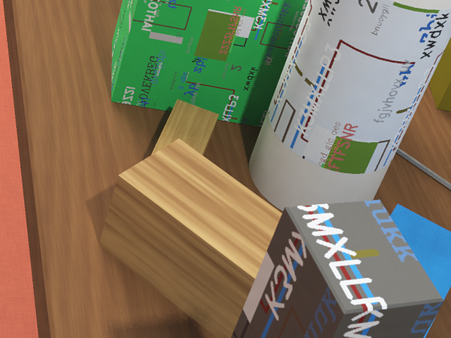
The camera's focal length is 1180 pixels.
- What distance separates the block at (190,234) from the camera (millimetres)?
- 566 mm, roughly.
- Is it the surface at (435,332) or the surface at (267,313) that's closer to the camera?
- Should be the surface at (267,313).
- Report the point-to-point distance between the block at (190,234) and the surface at (295,39). Use millimetres.
- Looks like 134 mm.
- Could you tell me how far apart the surface at (254,69) and the surface at (368,115) really are (millimetres)?
- Best guess: 98 mm.
- Depth of the surface at (295,39) from the viewer (millimetres)?
- 635 mm.
- Depth estimate for the surface at (287,198), please. Use millimetres.
- The surface at (287,198) sits about 663 mm away.
